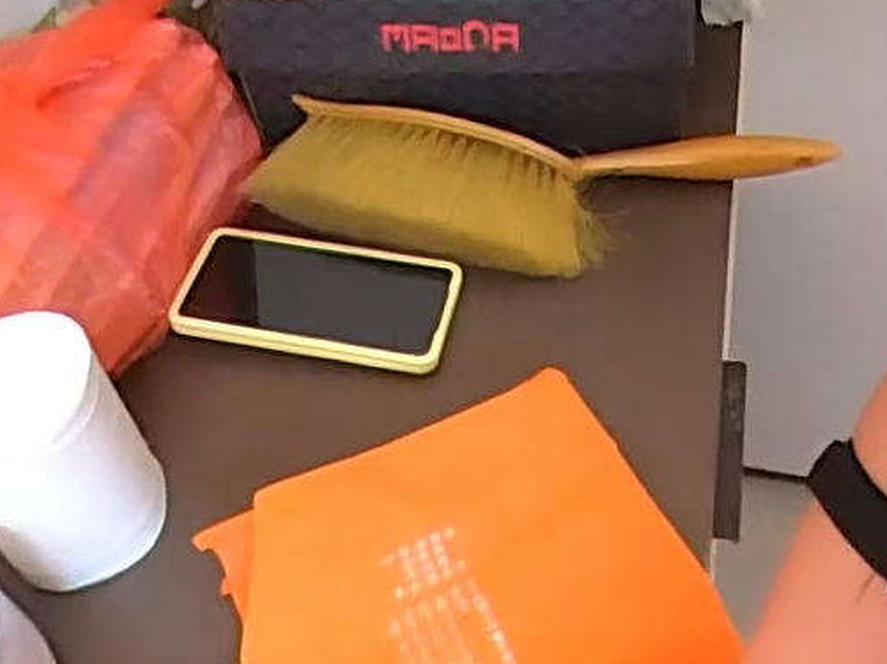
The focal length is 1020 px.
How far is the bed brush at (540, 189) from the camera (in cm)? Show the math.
Opposite edges: (295, 103), (836, 148)
Actual size parallel to the image plane ≈ 36.3 cm
Apparent size = √((836 − 295)² + (148 − 103)²) = 543 px
Distance = focal length × actual size ÷ apparent size = 1020 × 36.3 ÷ 543 = 68.2 cm
